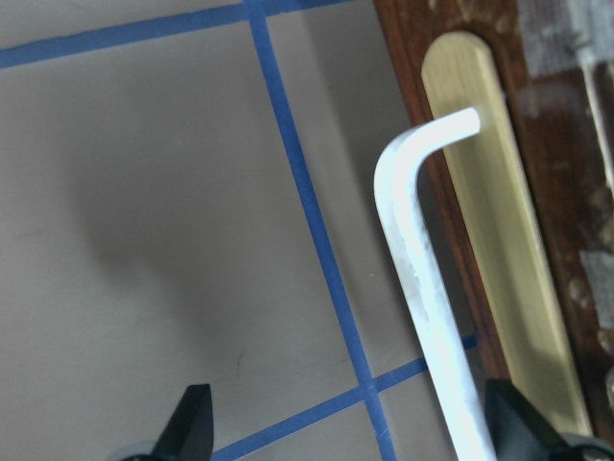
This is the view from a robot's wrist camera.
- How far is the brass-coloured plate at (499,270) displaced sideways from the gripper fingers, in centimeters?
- right 5.5 cm
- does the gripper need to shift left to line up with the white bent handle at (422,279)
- no
